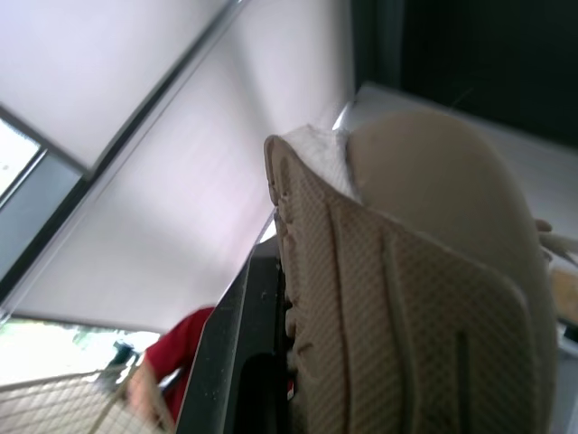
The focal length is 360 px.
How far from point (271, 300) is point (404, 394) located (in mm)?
28

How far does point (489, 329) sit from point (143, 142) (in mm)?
1213

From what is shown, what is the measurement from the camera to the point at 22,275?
0.932 m

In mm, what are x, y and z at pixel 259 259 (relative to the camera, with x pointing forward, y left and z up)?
(76, 6, -9)

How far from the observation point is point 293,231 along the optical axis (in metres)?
0.067

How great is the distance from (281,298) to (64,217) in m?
1.138

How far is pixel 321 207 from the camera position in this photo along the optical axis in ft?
0.210

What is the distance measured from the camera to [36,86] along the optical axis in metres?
0.819

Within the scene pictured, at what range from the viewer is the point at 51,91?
33.50 inches

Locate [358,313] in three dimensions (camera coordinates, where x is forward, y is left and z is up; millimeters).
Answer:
(60, -12, -16)

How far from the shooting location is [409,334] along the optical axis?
0.056 metres

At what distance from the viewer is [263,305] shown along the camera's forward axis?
68mm

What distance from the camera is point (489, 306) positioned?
5.4cm

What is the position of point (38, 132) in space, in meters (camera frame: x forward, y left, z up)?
(0.861, 0.616, 0.208)

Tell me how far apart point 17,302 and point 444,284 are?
117.6 centimetres

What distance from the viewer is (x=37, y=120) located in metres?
0.850
